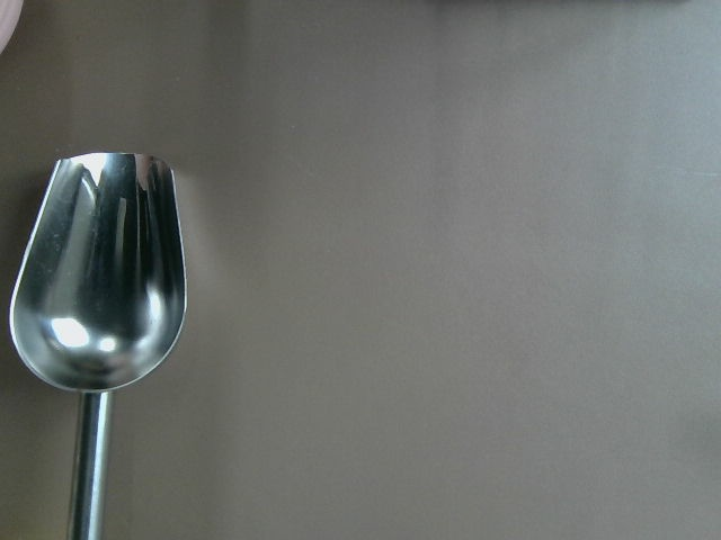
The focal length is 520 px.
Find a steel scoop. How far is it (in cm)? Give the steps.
Pixel: (98, 297)
Edge pixels: (10, 314), (158, 363)
Span in the image = √((158 - 10)² + (363 - 314)²) = 156 px
Physical span ≈ 8.7 cm
Distance from the camera = focal length · physical span / span in the image = 520 · 8.7 / 156 = 29.0 cm
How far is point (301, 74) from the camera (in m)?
0.34
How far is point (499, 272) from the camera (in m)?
0.36
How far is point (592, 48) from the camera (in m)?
0.36
